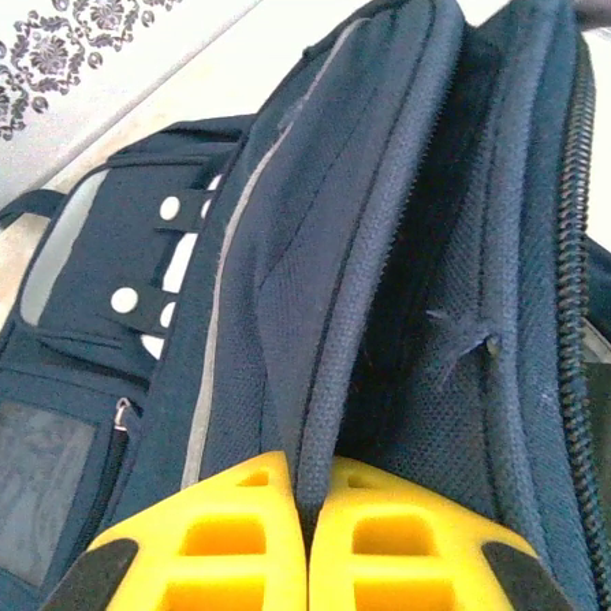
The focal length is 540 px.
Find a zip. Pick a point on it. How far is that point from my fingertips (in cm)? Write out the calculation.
Where the fingertips would meet: pixel (308, 483), depth ≈ 9.4 cm
Zip: pixel (573, 297), depth ≈ 7.7 cm
Forward = object depth - fingertip depth = 7.7 - 9.4 = -1.7 cm
Right of the fingertips ≈ 3.8 cm
Down from the fingertips ≈ -3.3 cm
Distance = sqrt(forward^2 + right^2 + down^2) = sqrt((-1.7)^2 + 3.8^2 + (-3.3)^2) = 5.3 cm
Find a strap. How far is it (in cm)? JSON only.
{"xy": [37, 201], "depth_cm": 44.4}
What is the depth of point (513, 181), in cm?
7.9
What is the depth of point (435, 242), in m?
0.087
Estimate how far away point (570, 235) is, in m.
0.078
